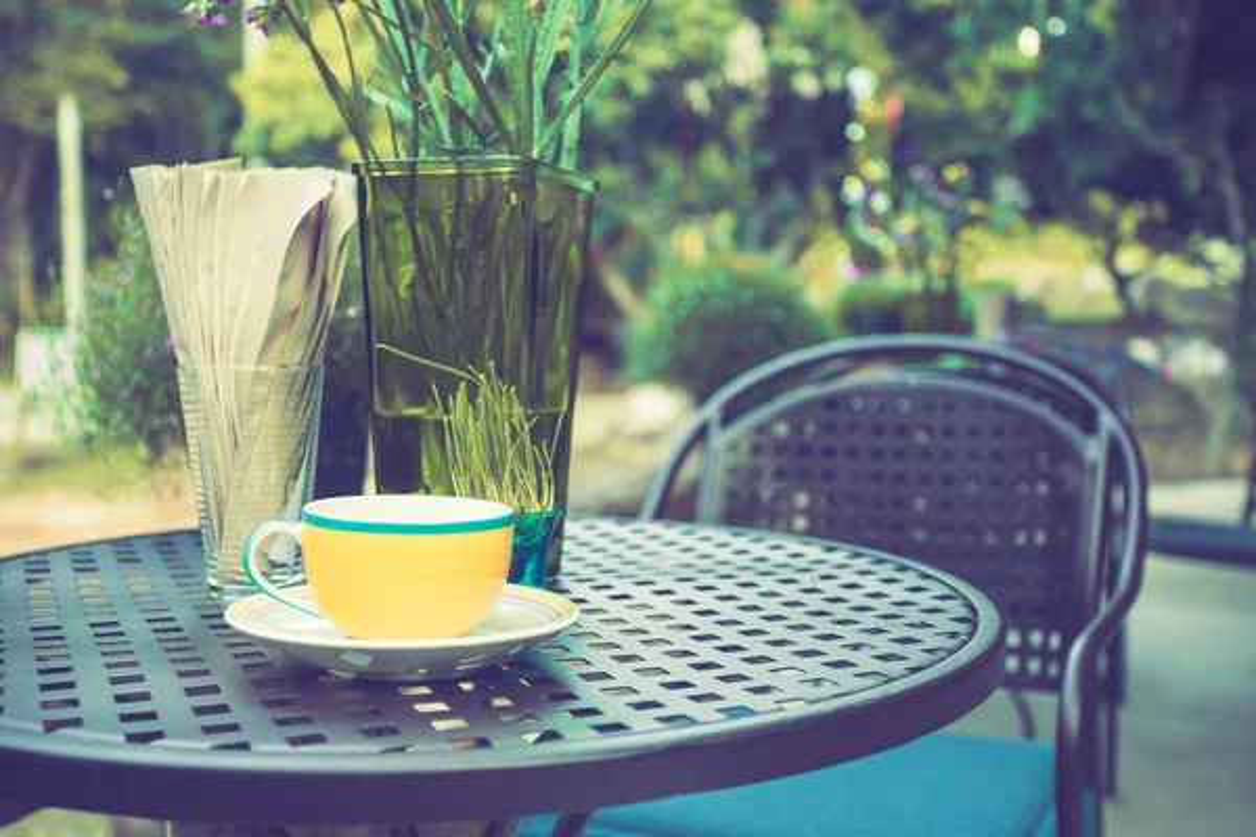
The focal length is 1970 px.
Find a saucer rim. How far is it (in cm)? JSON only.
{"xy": [432, 643], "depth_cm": 85.8}
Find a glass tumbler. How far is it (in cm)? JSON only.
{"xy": [250, 463], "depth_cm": 100.2}
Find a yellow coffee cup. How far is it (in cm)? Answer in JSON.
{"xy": [396, 563], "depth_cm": 86.2}
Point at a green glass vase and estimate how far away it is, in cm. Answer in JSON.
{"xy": [467, 304], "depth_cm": 102.2}
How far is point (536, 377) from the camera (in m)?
1.041
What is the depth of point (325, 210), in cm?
102.2
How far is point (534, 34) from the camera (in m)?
1.086
